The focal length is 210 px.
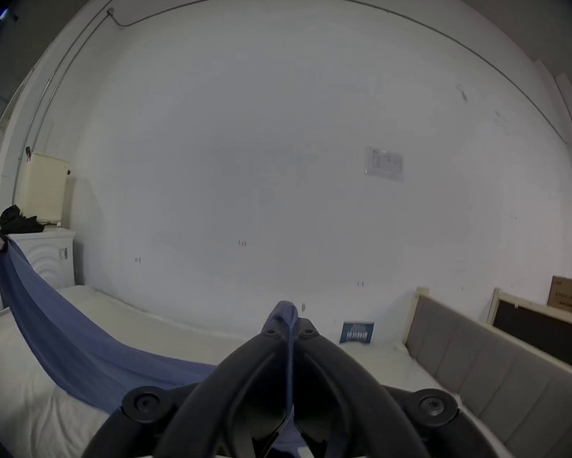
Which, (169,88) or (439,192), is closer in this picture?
(439,192)

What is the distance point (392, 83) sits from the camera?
3.105 feet

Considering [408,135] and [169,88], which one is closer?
[408,135]

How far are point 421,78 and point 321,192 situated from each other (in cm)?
111.0

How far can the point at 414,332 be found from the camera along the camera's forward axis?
0.81 metres

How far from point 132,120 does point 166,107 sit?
0.31 meters

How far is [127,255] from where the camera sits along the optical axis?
103.3 cm

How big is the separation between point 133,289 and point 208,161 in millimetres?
917

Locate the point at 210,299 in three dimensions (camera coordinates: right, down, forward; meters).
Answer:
(-0.405, 0.369, 1.000)

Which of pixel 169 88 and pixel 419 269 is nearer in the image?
pixel 419 269

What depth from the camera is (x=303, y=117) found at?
3.215ft

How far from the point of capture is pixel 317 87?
0.98m

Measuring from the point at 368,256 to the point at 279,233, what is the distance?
18.02 inches

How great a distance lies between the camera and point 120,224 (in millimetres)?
1037

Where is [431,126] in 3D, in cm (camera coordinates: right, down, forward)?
(86.7, -62.6, 93.5)

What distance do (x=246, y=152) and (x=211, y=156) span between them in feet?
0.63

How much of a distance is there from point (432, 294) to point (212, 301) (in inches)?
48.50

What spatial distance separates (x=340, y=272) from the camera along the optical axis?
970mm

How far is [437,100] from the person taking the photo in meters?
0.93

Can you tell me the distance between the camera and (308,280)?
97.9 centimetres

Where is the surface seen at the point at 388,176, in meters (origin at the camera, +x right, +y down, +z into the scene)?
(0.528, -0.275, 0.956)
